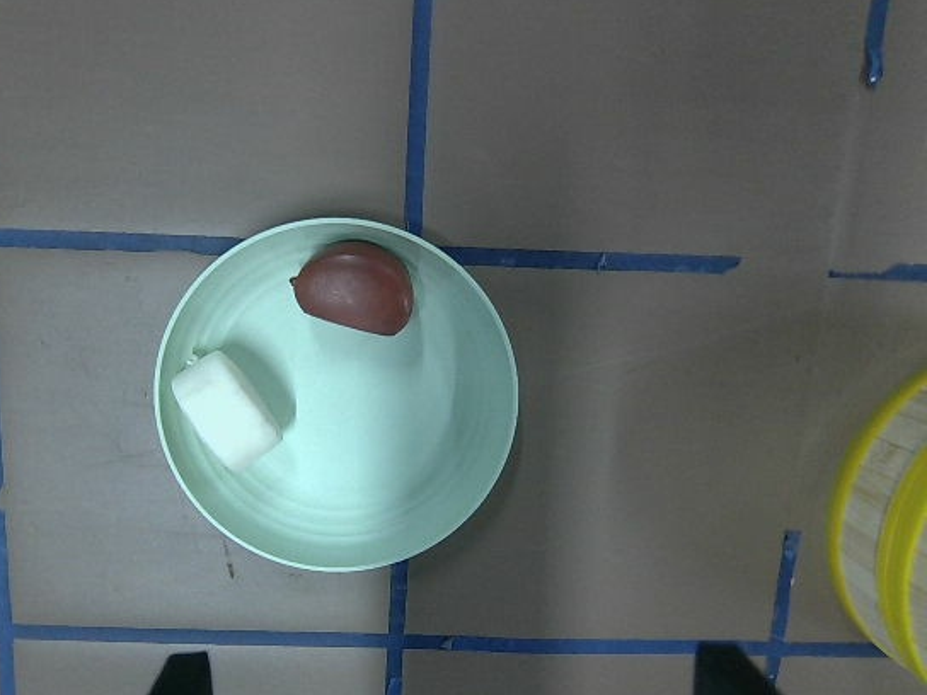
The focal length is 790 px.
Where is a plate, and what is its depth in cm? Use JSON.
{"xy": [399, 423], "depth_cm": 46.2}
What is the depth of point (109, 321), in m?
0.449
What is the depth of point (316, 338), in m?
0.450
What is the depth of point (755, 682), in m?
0.131
